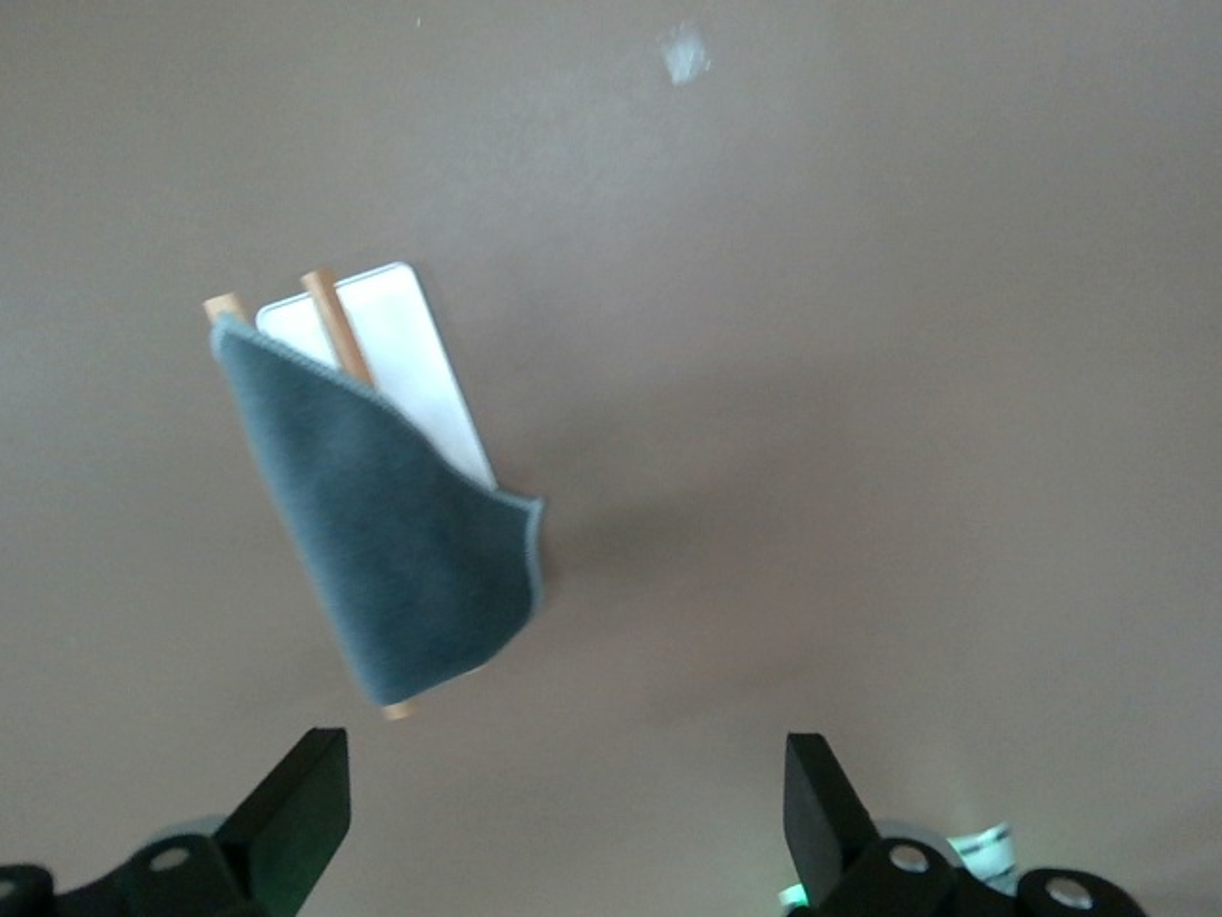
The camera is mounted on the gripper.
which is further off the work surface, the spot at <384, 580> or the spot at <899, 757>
It's the spot at <384, 580>.
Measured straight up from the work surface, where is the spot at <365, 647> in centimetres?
Its height is 13.7 cm.
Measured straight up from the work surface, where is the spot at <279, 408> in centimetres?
It's 13.3 cm up.
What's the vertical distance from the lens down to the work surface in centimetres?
The camera is at 50.6 cm.
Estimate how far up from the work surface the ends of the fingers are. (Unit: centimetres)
The drop is 36.2 cm.
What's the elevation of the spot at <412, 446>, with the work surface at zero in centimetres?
It's 9.8 cm up.
